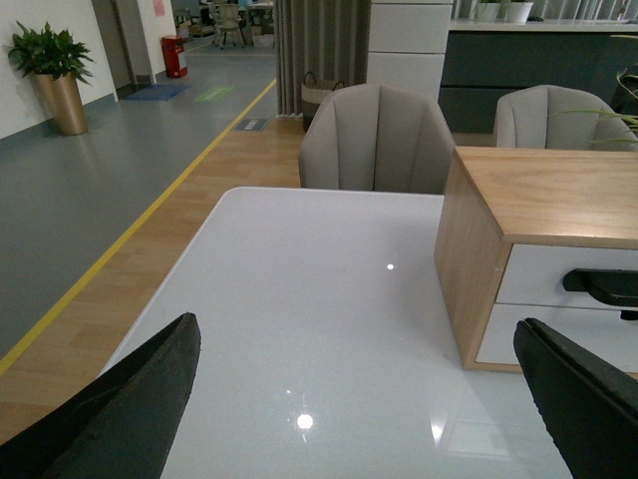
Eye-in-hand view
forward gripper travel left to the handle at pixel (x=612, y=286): 24.1cm
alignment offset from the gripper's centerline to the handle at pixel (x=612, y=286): 28.4cm right / 16.2cm down
